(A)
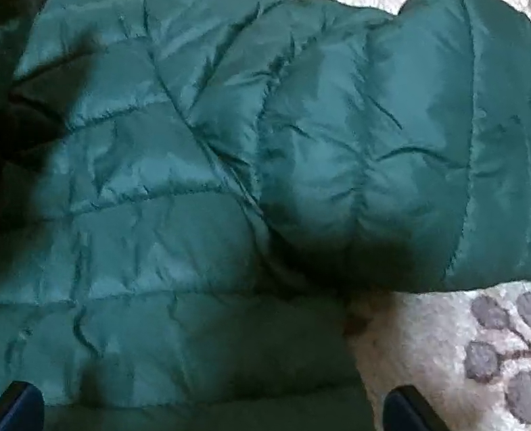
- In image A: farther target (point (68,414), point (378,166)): point (378,166)
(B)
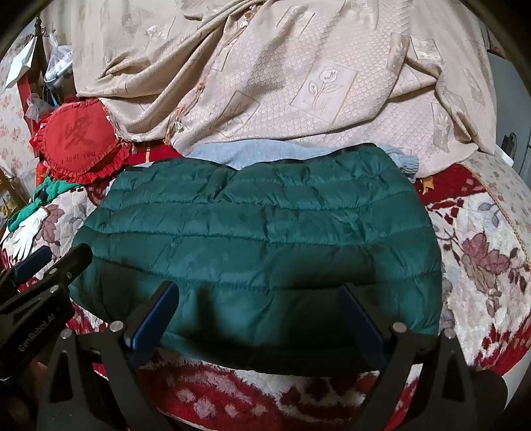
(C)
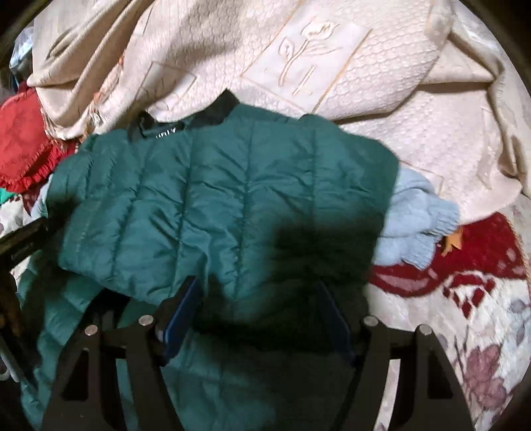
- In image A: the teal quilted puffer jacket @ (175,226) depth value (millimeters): 176
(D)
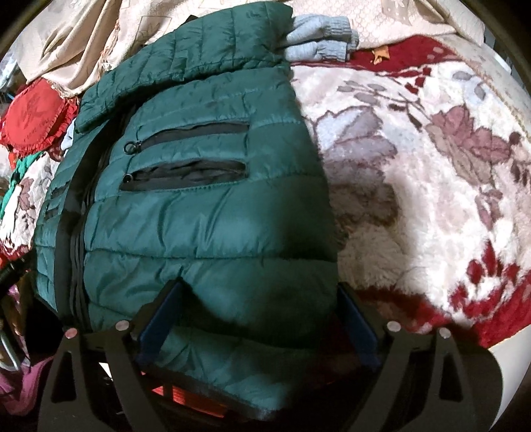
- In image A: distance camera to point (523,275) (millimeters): 179
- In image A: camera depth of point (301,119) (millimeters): 167
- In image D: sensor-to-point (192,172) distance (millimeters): 127
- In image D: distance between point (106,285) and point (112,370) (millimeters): 105
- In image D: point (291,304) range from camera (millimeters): 89
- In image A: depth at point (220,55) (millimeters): 203
